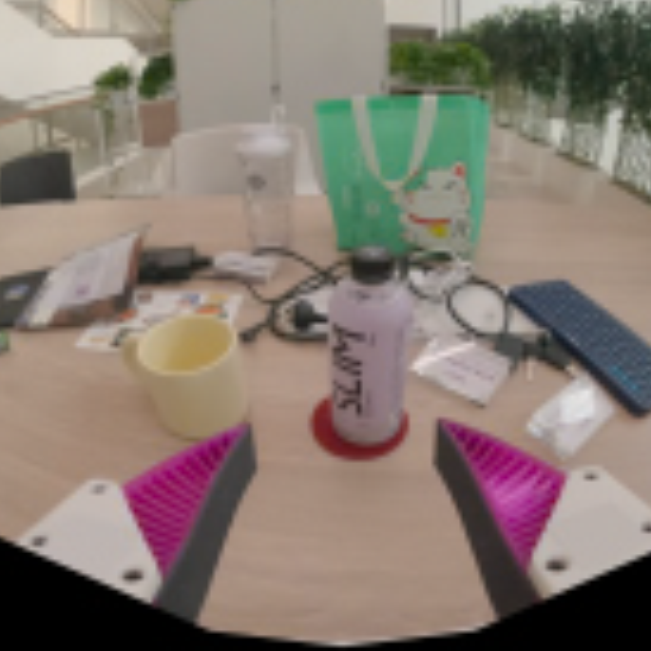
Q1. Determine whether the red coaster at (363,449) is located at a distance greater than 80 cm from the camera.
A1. No.

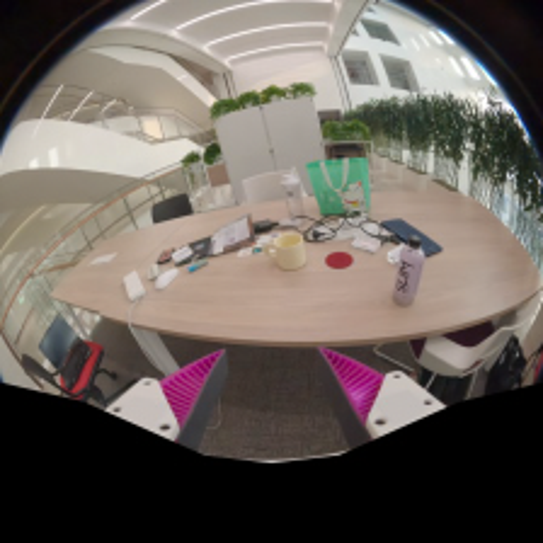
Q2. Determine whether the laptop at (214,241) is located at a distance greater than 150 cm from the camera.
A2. No.

